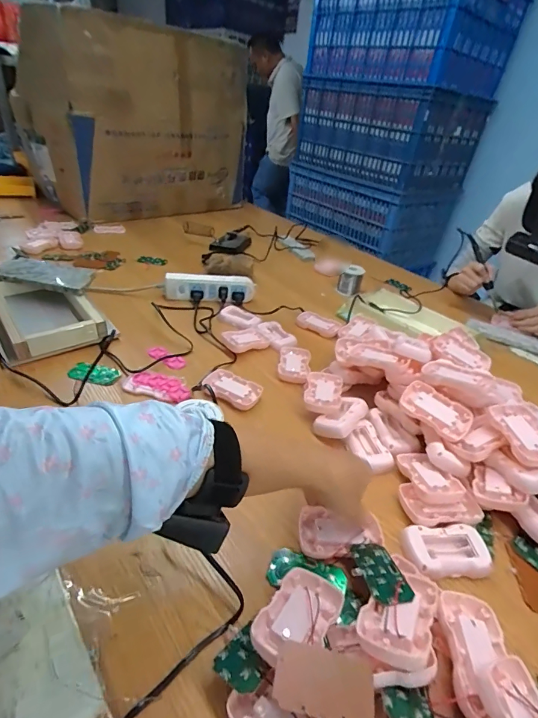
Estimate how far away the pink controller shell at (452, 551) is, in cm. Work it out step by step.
Edge pixels: (403, 551), (488, 551)
Physical span ≈ 9.1 cm
Span in pixels = 488 − 403 = 85 px
Focal length ≈ 380 px
Depth = focal length × physical span / span in pixels = 380 × 9.1 / 85 = 40.7 cm
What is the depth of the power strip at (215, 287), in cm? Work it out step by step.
Edge pixels: (163, 286), (255, 290)
Physical span ≈ 20.2 cm
Span in pixels = √((255 − 163)² + (290 − 286)²) = 92 px
Depth = focal length × physical span / span in pixels = 380 × 20.2 / 92 = 83.4 cm
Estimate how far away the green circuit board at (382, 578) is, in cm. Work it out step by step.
Edge pixels: (361, 544), (398, 604)
Physical span ≈ 6.7 cm
Span in pixels = √((398 − 361)² + (604 − 544)²) = 70 px
Depth = focal length × physical span / span in pixels = 380 × 6.7 / 70 = 36.4 cm
